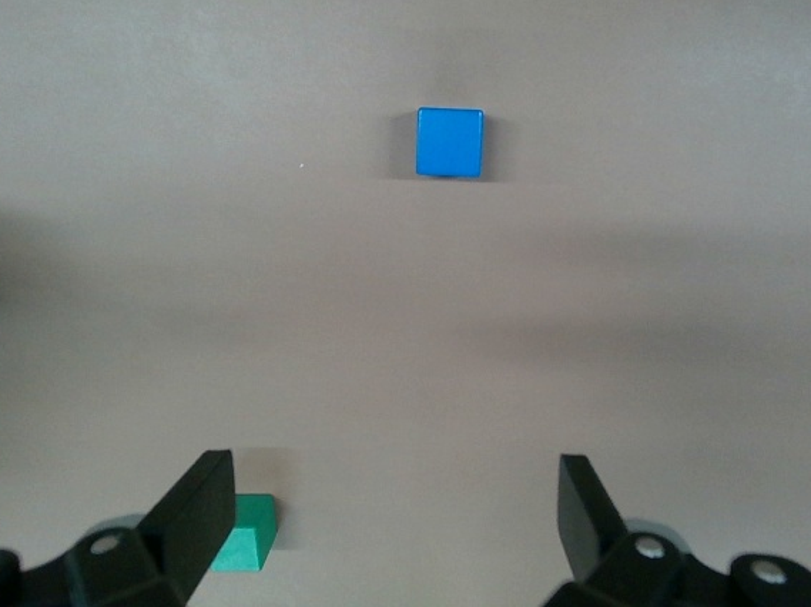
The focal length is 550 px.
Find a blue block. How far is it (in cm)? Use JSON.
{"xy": [449, 133], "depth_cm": 41.6}
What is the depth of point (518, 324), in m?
0.50
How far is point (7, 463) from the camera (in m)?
0.54
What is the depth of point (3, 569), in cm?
10.7
